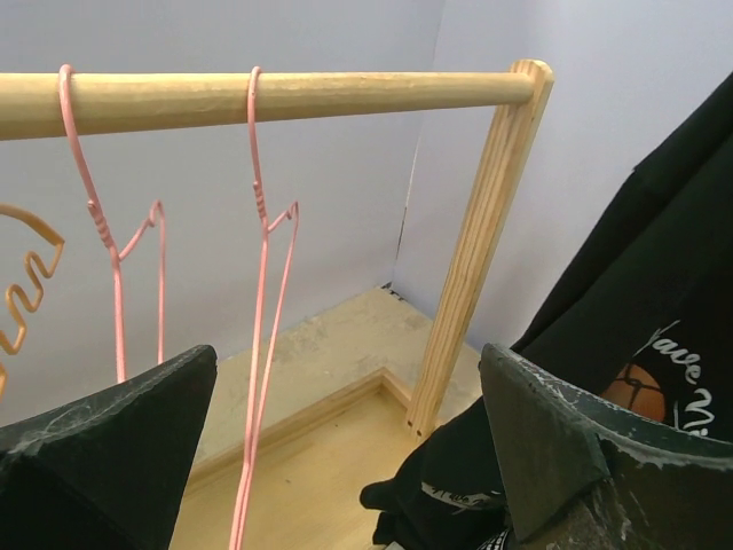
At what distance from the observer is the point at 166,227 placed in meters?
0.64

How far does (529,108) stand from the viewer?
431 mm

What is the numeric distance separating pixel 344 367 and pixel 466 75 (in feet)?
2.01

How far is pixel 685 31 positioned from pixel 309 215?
0.62m

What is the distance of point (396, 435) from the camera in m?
0.74

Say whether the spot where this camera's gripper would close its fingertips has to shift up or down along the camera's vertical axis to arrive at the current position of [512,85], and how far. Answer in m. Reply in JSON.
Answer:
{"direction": "up", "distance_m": 0.202}

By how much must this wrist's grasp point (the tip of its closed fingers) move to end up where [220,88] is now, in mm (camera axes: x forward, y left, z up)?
(95, 75, 129)

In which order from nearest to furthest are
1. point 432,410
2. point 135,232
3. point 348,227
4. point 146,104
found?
point 146,104 → point 135,232 → point 432,410 → point 348,227

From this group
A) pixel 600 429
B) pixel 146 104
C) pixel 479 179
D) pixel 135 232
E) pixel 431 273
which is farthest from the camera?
pixel 431 273

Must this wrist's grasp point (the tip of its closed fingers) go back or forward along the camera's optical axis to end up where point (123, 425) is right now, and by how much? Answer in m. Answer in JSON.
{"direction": "back", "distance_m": 0.057}

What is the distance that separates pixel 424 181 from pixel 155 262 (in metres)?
0.57

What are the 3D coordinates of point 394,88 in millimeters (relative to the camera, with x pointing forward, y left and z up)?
(319, -16, 136)

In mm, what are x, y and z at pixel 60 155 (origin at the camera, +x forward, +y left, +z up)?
(499, 354, 140)

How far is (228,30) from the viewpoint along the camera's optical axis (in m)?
0.56

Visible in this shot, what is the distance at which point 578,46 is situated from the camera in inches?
26.69

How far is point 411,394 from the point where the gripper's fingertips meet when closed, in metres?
0.64

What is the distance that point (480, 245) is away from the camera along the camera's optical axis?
0.52m

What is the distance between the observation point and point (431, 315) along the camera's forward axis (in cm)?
107.7

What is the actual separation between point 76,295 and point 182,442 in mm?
582

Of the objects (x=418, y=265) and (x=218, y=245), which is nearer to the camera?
(x=218, y=245)

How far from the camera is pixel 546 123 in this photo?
0.75m

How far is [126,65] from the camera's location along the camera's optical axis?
0.50 m

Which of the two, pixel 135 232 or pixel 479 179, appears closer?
pixel 479 179

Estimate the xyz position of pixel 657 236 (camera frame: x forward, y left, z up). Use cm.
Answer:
(22.2, -14.4, 2.1)

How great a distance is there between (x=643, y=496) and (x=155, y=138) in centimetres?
63.1

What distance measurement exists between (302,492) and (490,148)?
52.7 centimetres

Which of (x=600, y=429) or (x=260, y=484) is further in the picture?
(x=260, y=484)
